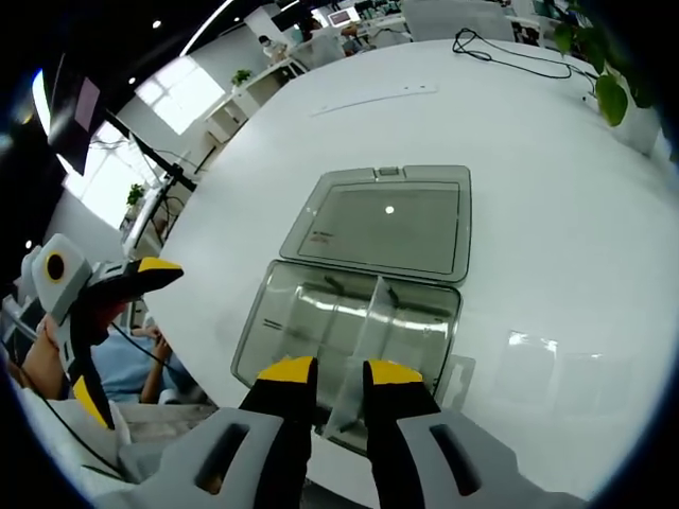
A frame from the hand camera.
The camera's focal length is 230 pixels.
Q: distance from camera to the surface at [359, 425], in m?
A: 0.136
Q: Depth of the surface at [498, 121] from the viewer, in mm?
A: 208
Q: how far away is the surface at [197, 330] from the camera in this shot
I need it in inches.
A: 11.3
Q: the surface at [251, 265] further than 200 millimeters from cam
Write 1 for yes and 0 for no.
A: 1
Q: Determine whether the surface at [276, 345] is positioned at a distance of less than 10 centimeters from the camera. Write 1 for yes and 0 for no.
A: 0
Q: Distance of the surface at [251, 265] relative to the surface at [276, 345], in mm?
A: 125
